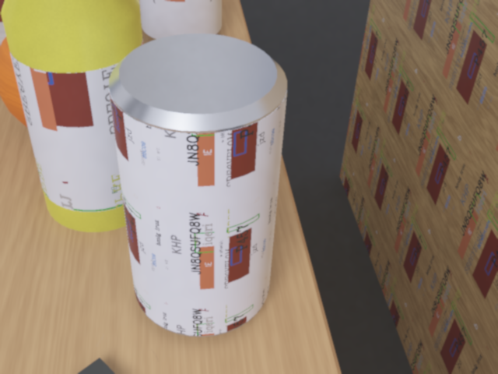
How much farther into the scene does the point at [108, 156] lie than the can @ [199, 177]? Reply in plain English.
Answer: Approximately 8.5 cm.
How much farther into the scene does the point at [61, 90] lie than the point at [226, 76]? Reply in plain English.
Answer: Approximately 5.0 cm.
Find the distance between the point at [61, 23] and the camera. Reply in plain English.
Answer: Roughly 25.6 cm from the viewpoint.
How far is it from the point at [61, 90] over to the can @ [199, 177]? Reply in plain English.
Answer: 9.5 cm or so.
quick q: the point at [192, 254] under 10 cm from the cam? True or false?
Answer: false
